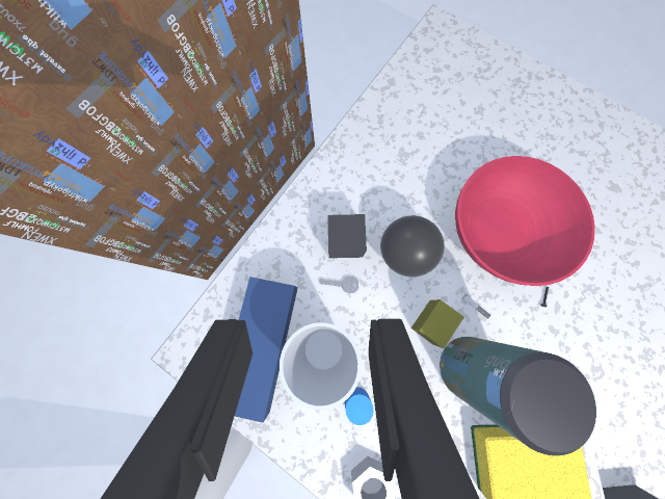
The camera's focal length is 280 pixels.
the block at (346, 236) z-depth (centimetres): 30
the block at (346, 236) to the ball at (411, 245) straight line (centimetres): 7
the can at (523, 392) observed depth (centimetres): 19
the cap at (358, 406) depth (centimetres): 28
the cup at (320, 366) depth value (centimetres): 31
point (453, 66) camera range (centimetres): 39
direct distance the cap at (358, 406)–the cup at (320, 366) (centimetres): 6
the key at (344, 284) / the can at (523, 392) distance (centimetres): 19
